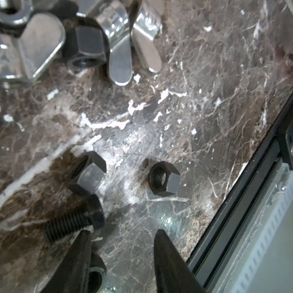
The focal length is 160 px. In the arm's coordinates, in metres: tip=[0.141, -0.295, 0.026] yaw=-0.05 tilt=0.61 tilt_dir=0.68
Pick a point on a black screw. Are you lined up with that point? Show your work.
Black screw: pixel (72, 223)
Going straight down, the gripper lands at: (107, 224)
Offset right in the picture ≈ -0.025 m
Offset up in the picture ≈ 0.010 m
Picture right, in the arm's axes = (cos(yaw), sin(yaw)) = (cos(-0.05), sin(-0.05)) = (0.999, -0.050)
Picture up, in the arm's axes = (-sin(yaw), cos(yaw)) = (0.050, 0.999)
Move = offset right × picture right + offset up × picture up = -0.025 × (0.999, -0.050) + 0.010 × (0.050, 0.999) = (-0.024, 0.011) m
Goal = tip + move = (0.141, -0.295) + (-0.024, 0.011) = (0.117, -0.284) m
Length of the move = √((-0.024)² + 0.011²) = 0.026 m
Lined up (within 0.02 m)? 0.026 ≥ 0.02, so no
